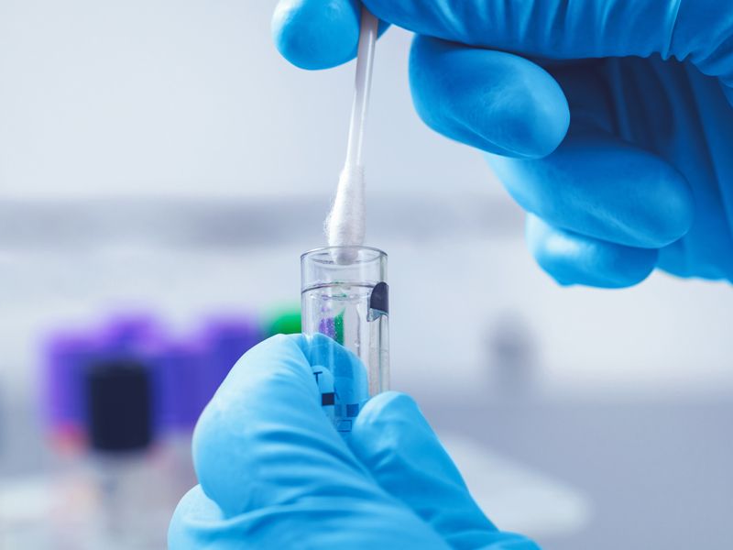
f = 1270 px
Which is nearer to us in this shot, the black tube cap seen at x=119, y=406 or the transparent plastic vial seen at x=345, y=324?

Looks like the transparent plastic vial.

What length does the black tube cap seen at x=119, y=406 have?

I'd guess 2.4 cm.

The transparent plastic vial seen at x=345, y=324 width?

About 1.2 cm.

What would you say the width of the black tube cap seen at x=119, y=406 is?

My estimate is 1.7 cm.

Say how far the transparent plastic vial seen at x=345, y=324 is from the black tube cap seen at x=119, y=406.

Somewhere around 15.0 cm.

